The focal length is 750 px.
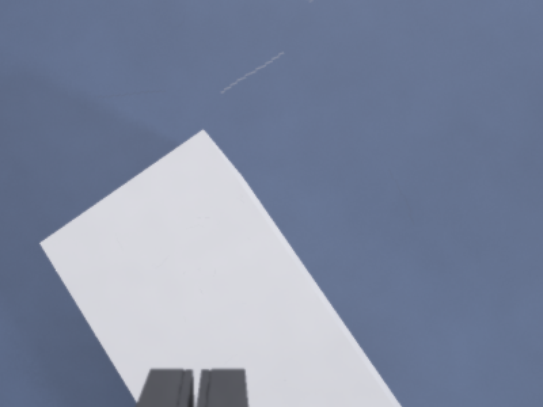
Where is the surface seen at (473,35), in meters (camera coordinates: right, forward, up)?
(0.075, 0.279, 0.063)

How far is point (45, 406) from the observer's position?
27.7cm

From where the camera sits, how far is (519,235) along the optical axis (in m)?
0.269

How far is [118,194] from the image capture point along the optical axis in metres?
0.199

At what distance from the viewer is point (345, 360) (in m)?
0.189

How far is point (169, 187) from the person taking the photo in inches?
7.80

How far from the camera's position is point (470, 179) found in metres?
0.273

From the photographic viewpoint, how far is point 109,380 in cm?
27.6

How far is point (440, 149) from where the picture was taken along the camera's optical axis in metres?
0.275
